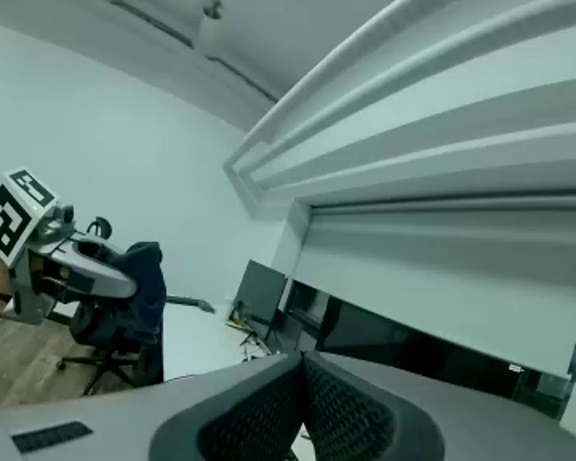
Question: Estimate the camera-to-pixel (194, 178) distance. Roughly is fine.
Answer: 233 centimeters

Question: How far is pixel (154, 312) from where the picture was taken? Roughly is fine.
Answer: 27 centimeters

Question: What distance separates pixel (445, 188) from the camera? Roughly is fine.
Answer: 93 centimeters

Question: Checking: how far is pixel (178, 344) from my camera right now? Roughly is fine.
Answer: 107 centimeters

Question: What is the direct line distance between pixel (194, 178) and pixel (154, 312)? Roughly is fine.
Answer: 229 centimeters

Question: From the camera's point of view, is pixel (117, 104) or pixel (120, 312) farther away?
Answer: pixel (117, 104)

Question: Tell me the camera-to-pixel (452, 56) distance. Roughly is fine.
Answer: 56 centimeters

